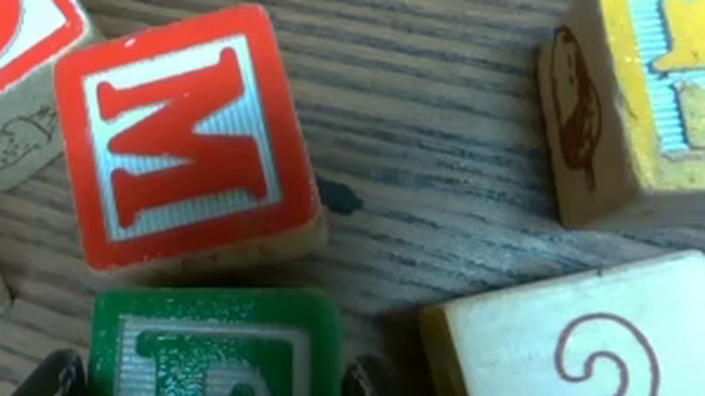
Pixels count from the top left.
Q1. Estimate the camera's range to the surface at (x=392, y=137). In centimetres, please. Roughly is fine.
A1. About 13 cm

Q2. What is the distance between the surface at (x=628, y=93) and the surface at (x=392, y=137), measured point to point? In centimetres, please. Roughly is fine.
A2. About 4 cm

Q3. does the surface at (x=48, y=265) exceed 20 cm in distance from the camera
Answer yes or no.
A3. No

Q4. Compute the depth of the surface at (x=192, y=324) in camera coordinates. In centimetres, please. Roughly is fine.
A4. About 9 cm

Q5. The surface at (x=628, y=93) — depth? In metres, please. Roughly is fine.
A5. About 0.10 m

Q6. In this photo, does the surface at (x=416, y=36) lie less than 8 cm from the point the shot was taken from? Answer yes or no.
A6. No

